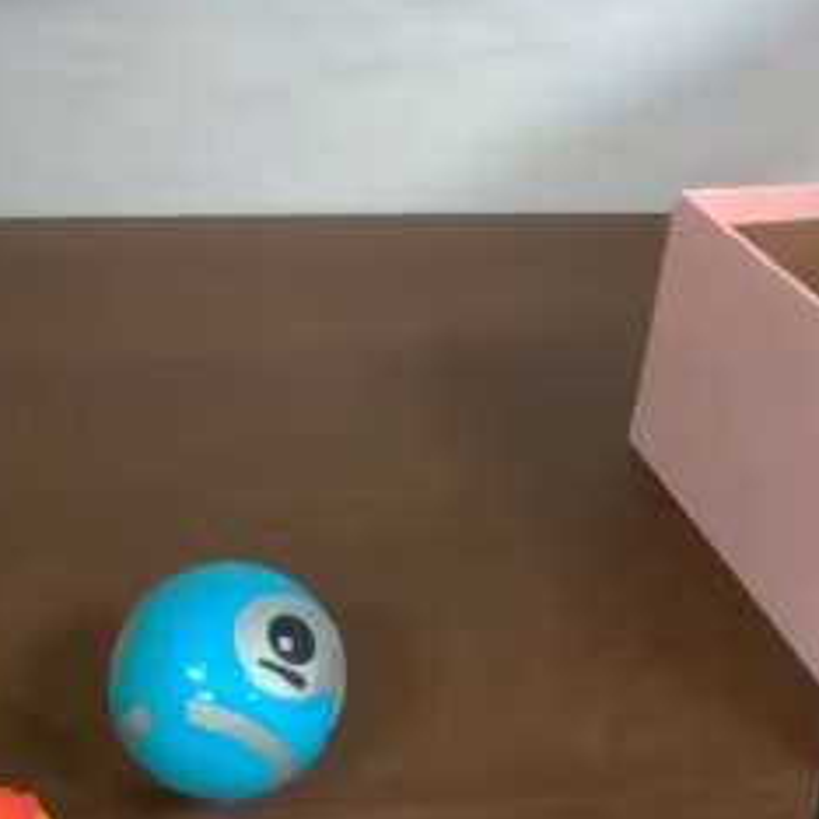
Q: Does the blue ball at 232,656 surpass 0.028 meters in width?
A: Yes
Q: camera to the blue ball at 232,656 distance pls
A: I'd estimate 261 millimeters.
